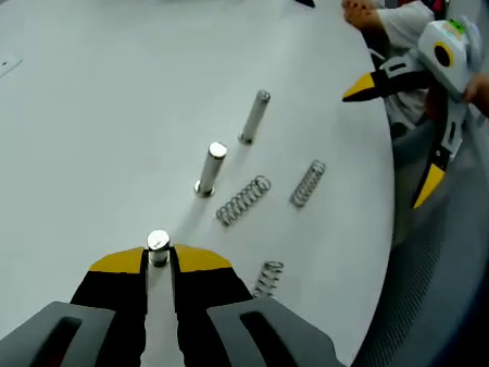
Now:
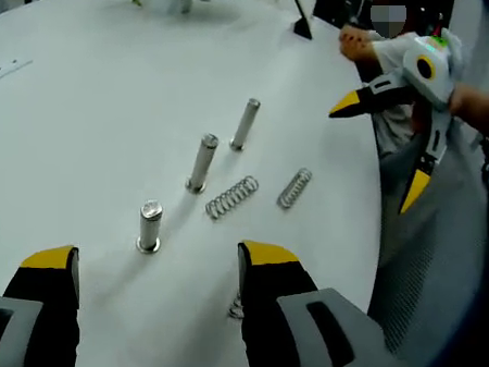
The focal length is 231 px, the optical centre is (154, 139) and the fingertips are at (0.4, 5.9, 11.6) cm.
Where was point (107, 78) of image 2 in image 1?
[102, 72]
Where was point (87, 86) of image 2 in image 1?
[83, 83]
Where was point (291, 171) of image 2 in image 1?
[304, 164]
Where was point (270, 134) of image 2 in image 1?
[279, 123]
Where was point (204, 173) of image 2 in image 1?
[214, 177]
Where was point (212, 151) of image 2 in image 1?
[220, 161]
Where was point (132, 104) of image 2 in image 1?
[130, 98]
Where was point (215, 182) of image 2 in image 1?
[225, 183]
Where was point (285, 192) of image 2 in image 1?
[298, 188]
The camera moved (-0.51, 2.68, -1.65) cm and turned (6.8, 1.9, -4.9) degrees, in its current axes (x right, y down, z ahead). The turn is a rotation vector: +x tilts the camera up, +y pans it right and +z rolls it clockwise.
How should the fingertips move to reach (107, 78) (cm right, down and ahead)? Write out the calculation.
Same point in image 1: (102, 72)
Lens distortion: too large to triangulate
Depth by eye ~ 31.7 cm
Right of the camera ~ -6.7 cm
Down from the camera ~ -8.6 cm
From the fingertips = (right, down, depth) - fingertips = (-6.7, -8.6, 31.7) - (0.4, 5.9, 11.6) = (-7.1, -14.5, 20.1) cm
If I closed now, would that point be between the fingertips? no
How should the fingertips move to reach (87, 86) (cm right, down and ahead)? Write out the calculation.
Same point in image 1: (83, 83)
Lens distortion: small
Corrected for the turn = (83, 83) rotated by (-6.8, -1.9, 4.9) degrees = (80, 105)
Parallax in y = 105 - 86 = 19 px
Pixels from centre = 105 - 139 = -34 px
Depth = (focal length * move down - pixels from centre * move ahead) / parallax = (231 * 2.68 - (-34) * (-1.65)) / 19 = (619.08 - 56.1) / 19 = 562.98 / 19 = 29.6 cm
Right of the camera ~ -8.9 cm
Down from the camera ~ -7.1 cm
From the fingertips = (right, down, depth) - fingertips = (-8.9, -7.1, 29.6) - (0.4, 5.9, 11.6) = (-9.3, -13.0, 18.0) cm
If I closed now, would that point be between the fingertips? no
